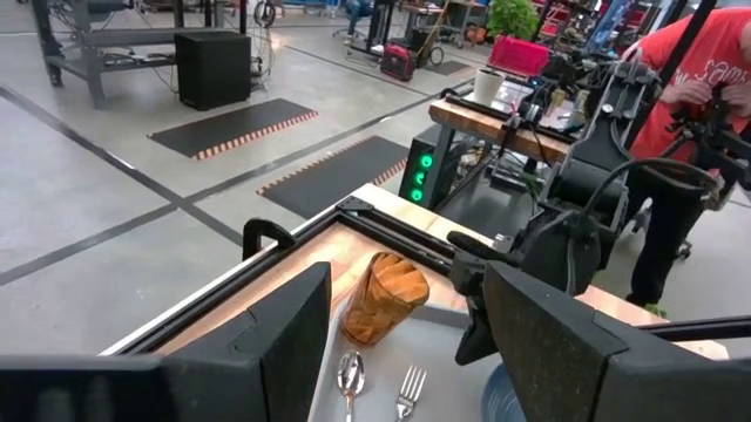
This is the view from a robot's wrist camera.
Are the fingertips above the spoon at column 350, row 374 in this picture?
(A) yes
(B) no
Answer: A
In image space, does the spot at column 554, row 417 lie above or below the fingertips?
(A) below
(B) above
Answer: A
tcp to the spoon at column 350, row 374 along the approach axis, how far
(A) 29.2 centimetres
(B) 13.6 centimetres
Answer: A
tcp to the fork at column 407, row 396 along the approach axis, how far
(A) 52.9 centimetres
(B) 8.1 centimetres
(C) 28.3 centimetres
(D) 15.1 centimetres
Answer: C
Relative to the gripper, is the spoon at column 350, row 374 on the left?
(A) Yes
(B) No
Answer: A
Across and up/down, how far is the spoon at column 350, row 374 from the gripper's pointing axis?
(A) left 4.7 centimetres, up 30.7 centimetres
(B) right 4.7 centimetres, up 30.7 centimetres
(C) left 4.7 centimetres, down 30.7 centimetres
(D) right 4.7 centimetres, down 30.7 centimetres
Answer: C
